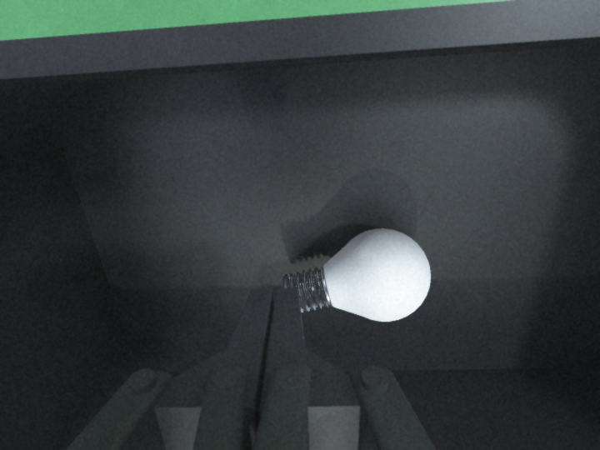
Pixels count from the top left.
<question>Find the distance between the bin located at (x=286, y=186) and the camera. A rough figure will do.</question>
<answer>14 cm</answer>
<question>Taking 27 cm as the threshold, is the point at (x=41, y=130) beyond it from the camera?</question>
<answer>no</answer>
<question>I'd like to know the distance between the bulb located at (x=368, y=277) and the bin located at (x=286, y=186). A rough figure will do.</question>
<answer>5 cm</answer>
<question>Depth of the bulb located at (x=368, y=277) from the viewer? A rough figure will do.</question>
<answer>12 cm</answer>
